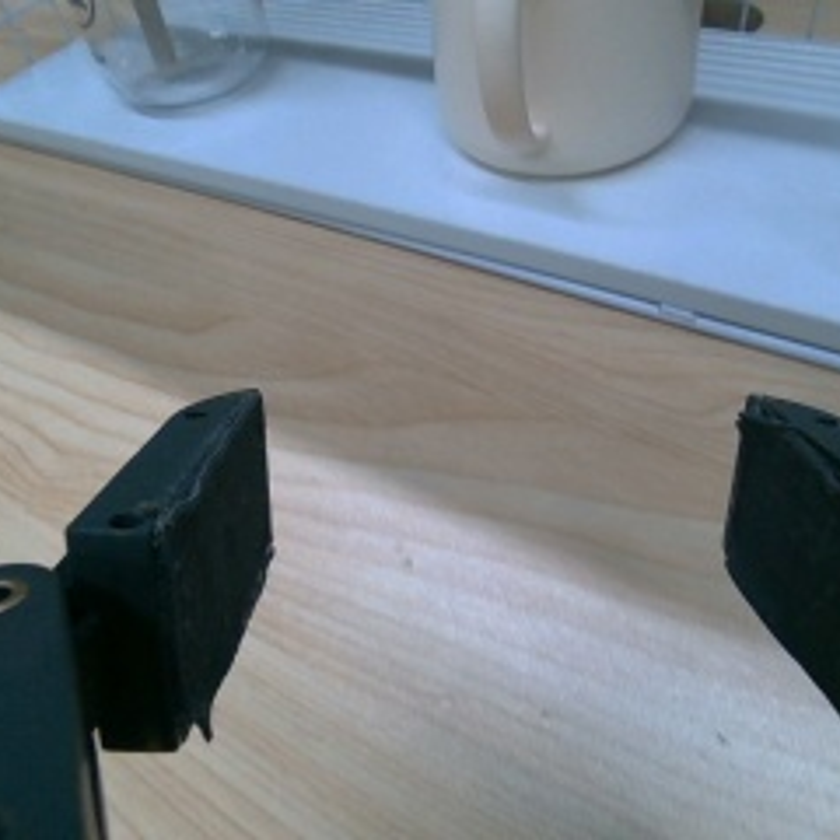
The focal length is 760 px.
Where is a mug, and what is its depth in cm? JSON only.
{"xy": [565, 82], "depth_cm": 21.3}
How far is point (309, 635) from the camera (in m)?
0.169
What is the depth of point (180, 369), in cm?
23.3
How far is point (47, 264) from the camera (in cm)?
28.0
